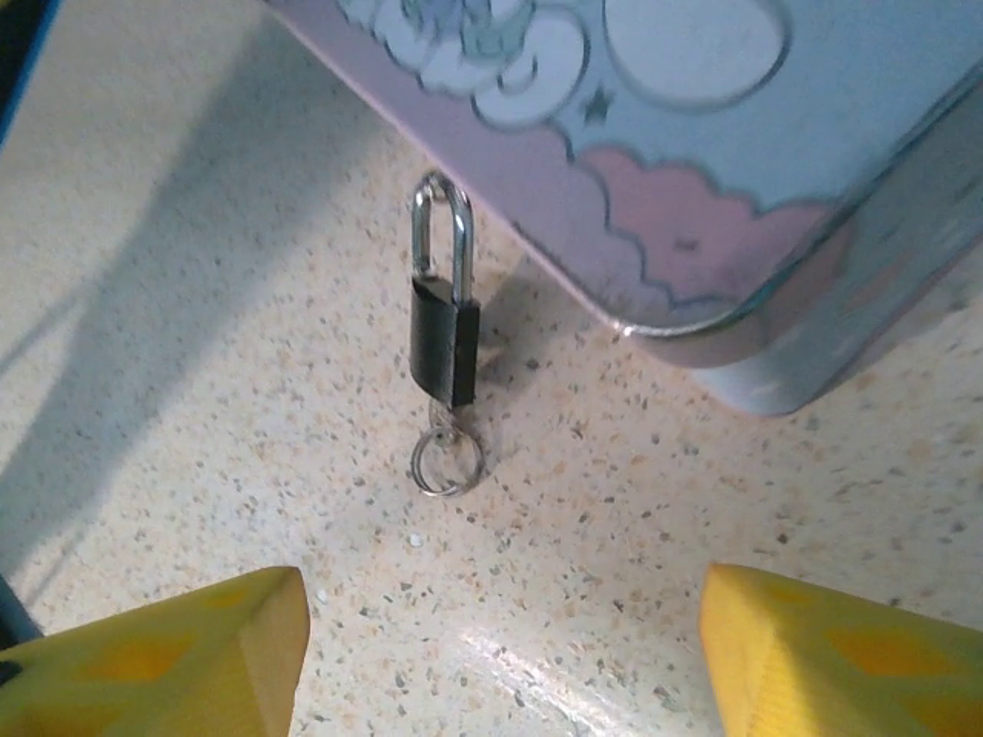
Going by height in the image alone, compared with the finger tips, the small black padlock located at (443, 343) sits higher.
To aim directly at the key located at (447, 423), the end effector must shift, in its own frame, down.
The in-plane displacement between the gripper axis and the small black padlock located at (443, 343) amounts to 1.5 cm to the left and 1.0 cm up.
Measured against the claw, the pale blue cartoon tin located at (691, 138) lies right.
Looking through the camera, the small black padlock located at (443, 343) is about 15.7 cm away.
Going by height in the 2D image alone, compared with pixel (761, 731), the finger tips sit higher.
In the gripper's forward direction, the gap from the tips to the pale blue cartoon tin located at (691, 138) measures 1.8 cm.
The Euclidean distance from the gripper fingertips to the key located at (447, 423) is 9.2 cm.
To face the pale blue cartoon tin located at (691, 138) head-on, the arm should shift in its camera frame up.
